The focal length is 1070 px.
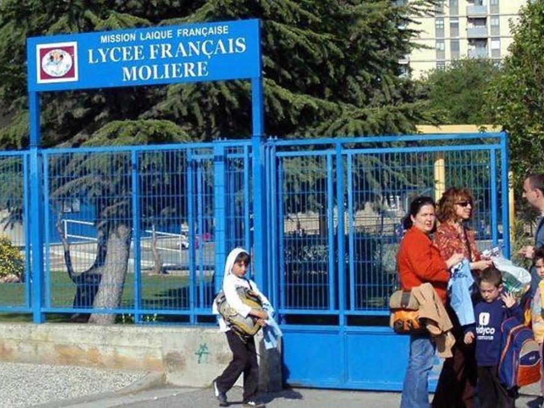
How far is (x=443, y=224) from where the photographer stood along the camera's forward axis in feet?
27.7

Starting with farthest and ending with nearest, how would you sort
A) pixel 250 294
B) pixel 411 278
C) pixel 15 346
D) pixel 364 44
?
pixel 364 44
pixel 15 346
pixel 250 294
pixel 411 278

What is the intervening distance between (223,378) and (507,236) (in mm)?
2828

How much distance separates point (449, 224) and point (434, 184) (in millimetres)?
1472

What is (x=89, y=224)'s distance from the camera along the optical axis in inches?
448

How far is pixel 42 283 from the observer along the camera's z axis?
38.1 feet

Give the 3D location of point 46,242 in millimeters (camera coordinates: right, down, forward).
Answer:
(-2444, 412, 11599)

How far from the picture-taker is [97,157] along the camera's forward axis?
444 inches

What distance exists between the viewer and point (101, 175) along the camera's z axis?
11.3 m

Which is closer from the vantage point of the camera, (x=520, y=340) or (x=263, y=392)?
(x=520, y=340)

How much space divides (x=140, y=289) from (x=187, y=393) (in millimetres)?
1409

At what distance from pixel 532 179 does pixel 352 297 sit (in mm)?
2306

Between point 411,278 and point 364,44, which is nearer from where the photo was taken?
point 411,278

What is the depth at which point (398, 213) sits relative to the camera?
9.95 metres

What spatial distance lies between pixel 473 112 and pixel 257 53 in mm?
48889

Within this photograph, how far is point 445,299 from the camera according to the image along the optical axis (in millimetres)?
8067

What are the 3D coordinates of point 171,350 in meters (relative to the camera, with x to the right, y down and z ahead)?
(-1.00, 1.46, 10.65)

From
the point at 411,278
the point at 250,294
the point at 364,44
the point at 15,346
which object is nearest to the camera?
the point at 411,278

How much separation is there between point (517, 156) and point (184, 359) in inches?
613

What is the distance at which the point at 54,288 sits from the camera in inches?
458

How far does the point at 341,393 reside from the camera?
33.3 feet

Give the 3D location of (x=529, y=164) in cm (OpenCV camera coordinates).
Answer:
(588, -90, 2439)

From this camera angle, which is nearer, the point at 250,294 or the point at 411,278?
the point at 411,278
